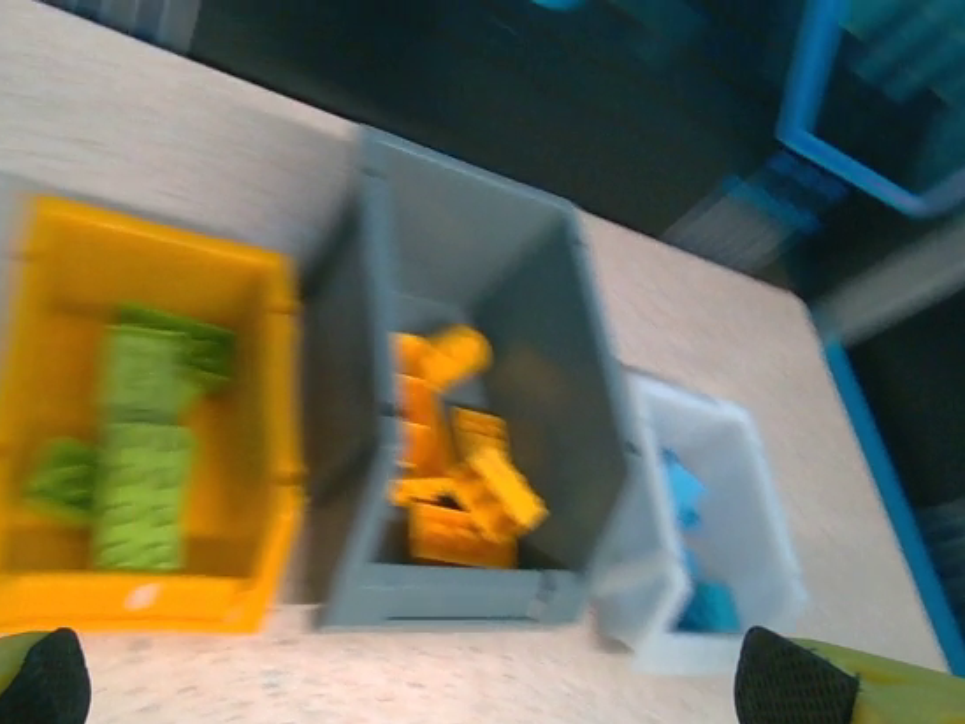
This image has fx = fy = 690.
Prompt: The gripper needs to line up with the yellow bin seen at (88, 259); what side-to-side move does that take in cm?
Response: 15.3 to the left

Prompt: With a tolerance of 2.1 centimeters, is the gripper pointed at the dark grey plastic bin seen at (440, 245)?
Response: Nope

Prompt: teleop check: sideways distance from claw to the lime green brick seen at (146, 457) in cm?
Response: 11.5 to the left

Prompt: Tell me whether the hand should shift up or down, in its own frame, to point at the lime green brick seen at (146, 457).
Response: down

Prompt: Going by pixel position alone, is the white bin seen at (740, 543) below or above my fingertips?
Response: Above

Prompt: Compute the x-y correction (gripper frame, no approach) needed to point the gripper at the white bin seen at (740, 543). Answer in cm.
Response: 22.8 to the right / 21.9 down

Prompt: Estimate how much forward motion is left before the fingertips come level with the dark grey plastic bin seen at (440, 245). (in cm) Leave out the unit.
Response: 37.7

